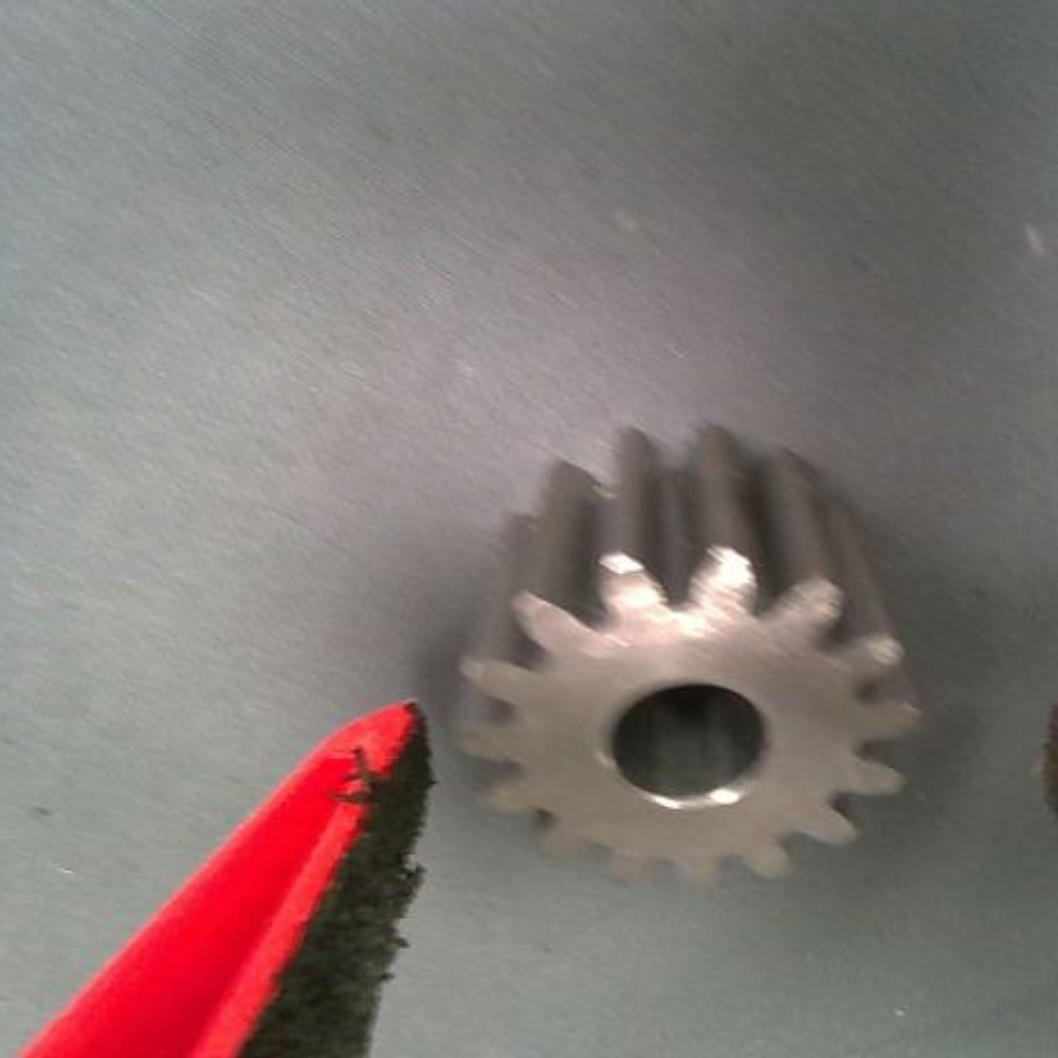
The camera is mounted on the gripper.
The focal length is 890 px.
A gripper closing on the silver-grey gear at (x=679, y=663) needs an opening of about 40 millimetres.
